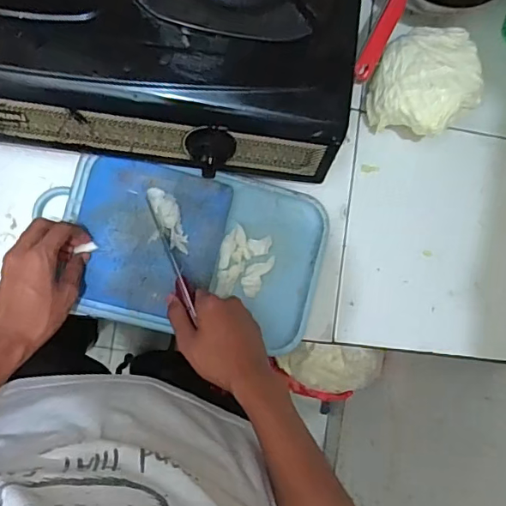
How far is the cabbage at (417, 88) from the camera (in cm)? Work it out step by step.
Edges: (368, 86), (483, 85)
True size ≈ 14.0 cm
Size in pixels = √((483 - 368)² + (86 - 85)²) = 115 px
Focal length ≈ 510 px
Depth = focal length × true size / size in pixels = 510 × 14.0 / 115 = 62.1 cm
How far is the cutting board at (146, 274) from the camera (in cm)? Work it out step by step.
Edges: (33, 216), (318, 274)
True size ≈ 34.7 cm
Size in pixels = √((318 - 33)² + (274 - 216)²) = 291 px
Depth = focal length × true size / size in pixels = 510 × 34.7 / 291 = 60.8 cm
